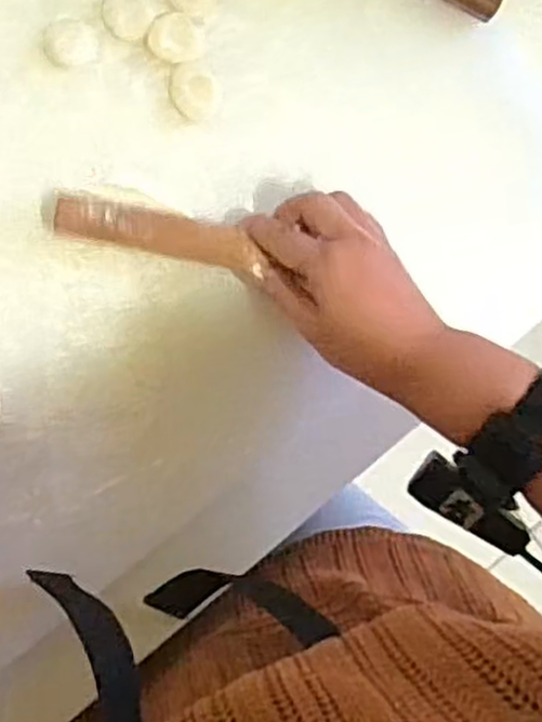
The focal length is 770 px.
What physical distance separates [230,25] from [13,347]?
0.901 feet

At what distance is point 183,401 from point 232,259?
0.104 metres

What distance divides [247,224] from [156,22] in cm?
16.0

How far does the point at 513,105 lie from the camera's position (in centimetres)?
61.4

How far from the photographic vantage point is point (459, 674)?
1.063 feet

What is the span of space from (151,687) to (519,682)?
247 mm

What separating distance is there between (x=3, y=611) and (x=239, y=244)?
28.7 cm

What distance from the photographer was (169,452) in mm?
540

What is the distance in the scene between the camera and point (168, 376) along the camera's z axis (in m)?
0.538

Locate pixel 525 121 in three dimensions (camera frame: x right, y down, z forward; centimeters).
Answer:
(20.6, -19.6, 62.5)

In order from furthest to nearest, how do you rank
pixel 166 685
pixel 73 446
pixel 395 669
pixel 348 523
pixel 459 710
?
pixel 348 523 → pixel 73 446 → pixel 166 685 → pixel 395 669 → pixel 459 710

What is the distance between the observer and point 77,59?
0.512 m

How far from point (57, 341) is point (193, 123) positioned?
0.180m

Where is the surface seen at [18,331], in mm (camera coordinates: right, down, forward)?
(-170, -21, 514)

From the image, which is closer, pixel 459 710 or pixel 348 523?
pixel 459 710

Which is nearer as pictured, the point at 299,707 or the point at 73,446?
the point at 299,707

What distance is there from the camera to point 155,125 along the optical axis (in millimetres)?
528

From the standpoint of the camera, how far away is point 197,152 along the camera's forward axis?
53.7 cm

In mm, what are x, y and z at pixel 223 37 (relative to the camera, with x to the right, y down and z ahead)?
(-34, -233, 531)

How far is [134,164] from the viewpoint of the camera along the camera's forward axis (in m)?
0.529

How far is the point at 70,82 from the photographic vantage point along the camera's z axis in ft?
1.680

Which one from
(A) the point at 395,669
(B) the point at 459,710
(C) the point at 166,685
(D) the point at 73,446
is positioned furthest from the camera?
(D) the point at 73,446

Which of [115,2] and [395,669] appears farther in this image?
[115,2]
